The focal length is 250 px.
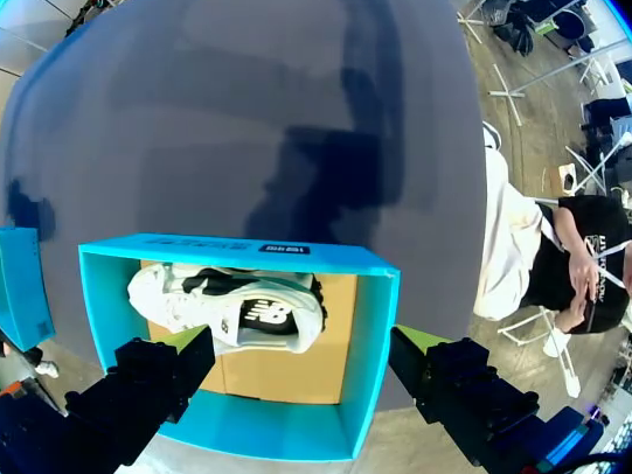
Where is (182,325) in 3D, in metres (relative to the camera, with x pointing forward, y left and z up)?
(0.265, 0.166, -0.112)

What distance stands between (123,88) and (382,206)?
536mm

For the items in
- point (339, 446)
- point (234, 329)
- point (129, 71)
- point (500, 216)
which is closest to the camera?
point (234, 329)

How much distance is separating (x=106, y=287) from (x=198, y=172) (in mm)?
223

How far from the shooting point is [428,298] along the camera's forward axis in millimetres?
374

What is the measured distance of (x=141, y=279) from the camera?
278 mm

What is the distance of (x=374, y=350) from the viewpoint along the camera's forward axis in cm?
25.2

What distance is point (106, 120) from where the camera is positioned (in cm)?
31.0

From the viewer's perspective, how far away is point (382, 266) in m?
0.23

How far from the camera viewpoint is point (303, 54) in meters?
0.32

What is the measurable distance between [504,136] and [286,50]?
1.54 metres

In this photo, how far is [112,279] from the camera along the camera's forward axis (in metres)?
0.26

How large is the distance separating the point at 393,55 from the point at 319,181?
0.27 metres

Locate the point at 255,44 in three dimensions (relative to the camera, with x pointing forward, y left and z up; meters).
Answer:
(0.316, 0.098, 0.326)

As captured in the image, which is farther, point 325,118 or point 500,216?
point 500,216

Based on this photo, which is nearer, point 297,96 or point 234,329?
point 234,329

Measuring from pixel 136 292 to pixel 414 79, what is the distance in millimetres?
553

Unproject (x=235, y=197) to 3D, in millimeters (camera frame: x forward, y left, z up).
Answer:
(341, 116, 57)

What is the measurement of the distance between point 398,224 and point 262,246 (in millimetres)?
203

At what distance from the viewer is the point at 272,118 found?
1.091 feet

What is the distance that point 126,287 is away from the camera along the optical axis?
0.30 m

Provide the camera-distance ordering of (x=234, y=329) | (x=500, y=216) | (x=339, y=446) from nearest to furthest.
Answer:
(x=234, y=329)
(x=339, y=446)
(x=500, y=216)
